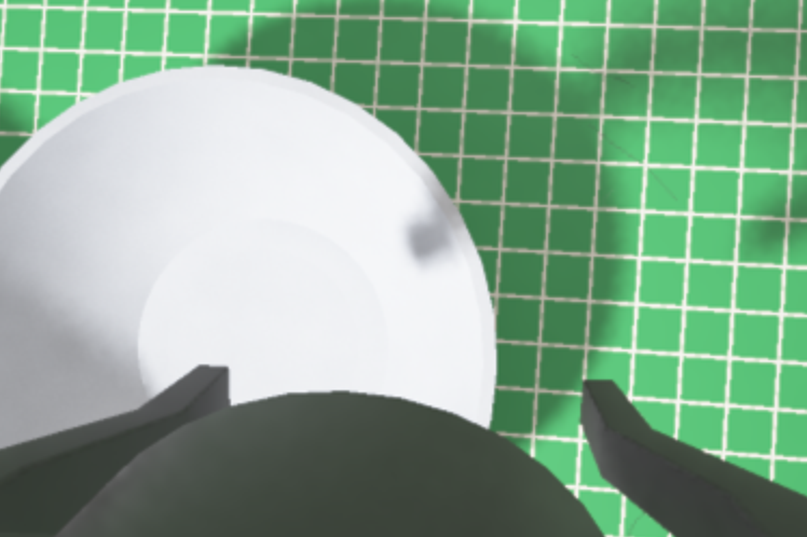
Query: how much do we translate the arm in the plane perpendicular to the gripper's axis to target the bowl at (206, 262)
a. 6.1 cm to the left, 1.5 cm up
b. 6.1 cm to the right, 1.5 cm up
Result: a
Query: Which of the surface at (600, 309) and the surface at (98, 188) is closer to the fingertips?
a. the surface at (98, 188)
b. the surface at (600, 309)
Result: b
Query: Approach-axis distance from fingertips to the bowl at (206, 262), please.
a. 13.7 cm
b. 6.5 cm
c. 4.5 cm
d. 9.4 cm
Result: b
